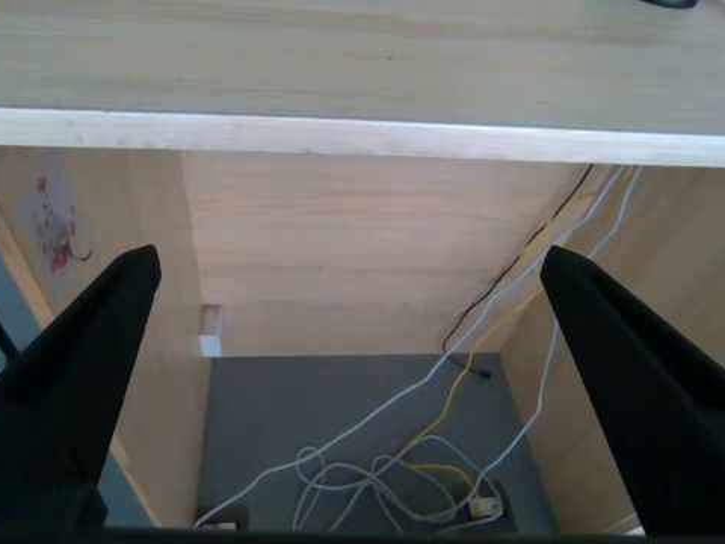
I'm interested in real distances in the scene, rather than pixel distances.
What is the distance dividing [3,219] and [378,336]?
97.1cm

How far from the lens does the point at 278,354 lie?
1195 millimetres

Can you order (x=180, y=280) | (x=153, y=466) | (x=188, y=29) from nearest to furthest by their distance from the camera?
1. (x=188, y=29)
2. (x=153, y=466)
3. (x=180, y=280)

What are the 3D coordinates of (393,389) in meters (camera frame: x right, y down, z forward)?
(0.070, 0.280, 1.184)

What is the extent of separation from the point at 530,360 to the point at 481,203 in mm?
430

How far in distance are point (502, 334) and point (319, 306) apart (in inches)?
18.46

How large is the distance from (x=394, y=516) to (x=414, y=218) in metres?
0.608

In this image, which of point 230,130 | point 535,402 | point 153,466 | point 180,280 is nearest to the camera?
point 230,130

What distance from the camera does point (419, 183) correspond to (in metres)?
0.876

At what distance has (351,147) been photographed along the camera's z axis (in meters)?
0.242

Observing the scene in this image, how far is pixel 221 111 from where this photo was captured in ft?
0.744

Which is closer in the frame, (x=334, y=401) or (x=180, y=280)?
(x=180, y=280)

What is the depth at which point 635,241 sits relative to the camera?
86.0 centimetres

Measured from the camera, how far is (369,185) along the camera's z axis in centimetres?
86.4

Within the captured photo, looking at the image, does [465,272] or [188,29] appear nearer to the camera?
[188,29]

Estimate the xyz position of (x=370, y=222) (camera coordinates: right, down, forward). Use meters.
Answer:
(0.013, -0.088, 0.926)

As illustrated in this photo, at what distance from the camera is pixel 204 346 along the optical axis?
1.003 m

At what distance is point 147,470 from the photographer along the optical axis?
1.921 feet

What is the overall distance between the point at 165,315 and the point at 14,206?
41.8 cm

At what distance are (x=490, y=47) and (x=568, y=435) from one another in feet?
3.024

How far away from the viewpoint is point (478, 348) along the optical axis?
50.30 inches

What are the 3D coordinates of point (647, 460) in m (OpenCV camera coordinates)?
(0.051, 0.034, 0.094)

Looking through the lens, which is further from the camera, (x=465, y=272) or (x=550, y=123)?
(x=465, y=272)
